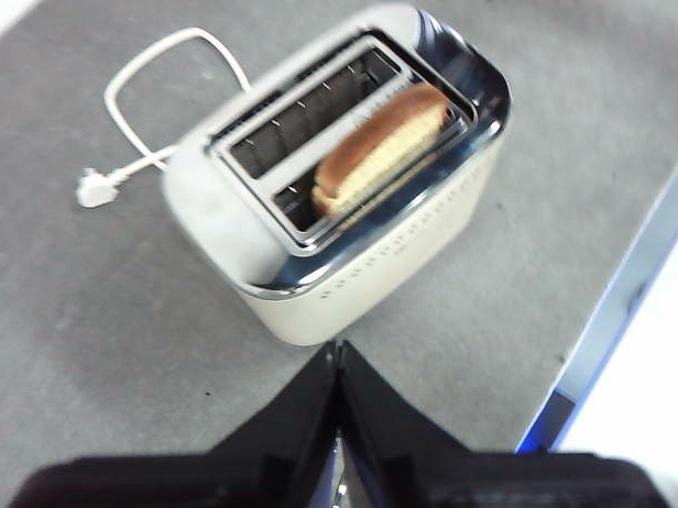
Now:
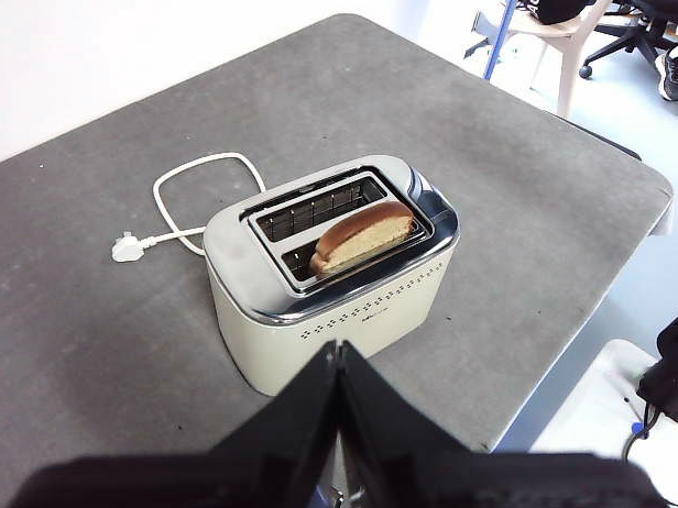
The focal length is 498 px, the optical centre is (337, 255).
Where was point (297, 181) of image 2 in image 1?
[274, 73]
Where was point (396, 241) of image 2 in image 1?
[427, 143]
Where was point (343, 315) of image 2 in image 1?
[370, 259]
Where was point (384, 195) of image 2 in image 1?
[398, 70]
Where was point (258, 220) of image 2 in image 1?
[231, 148]
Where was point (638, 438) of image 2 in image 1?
out of view
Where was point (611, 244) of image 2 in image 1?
out of view
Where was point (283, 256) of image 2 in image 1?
[274, 198]
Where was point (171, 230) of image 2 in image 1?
[141, 154]
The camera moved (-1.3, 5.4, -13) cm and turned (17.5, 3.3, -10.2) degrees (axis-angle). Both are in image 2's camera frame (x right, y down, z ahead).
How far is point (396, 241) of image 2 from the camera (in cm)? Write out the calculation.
In image 1: (427, 143)
Lens distortion: small
Corrected for the turn = (427, 143) rotated by (-17.5, -3.3, 10.2) degrees = (401, 311)
Shift in y = 311 - 241 = 70 px
Pixels from centre = 311 - 255 = 56 px
Depth = (focal length * move down - pixels from centre * move ahead) / shift = (498 * 5.4 - 56 * (-13)) / 70 = (2689.2 - (-728)) / 70 = 3417.2 / 70 = 48.8 cm
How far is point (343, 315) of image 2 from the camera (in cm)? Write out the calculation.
In image 1: (370, 259)
Lens distortion: small
Corrected for the turn = (370, 259) rotated by (-17.5, -3.3, 10.2) degrees = (327, 419)
Shift in y = 419 - 315 = 104 px
Pixels from centre = 419 - 255 = 164 px
Depth = (focal length * move down - pixels from centre * move ahead) / shift = (498 * 5.4 - 164 * (-13)) / 104 = (2689.2 - (-2132)) / 104 = 4821.2 / 104 = 46.4 cm
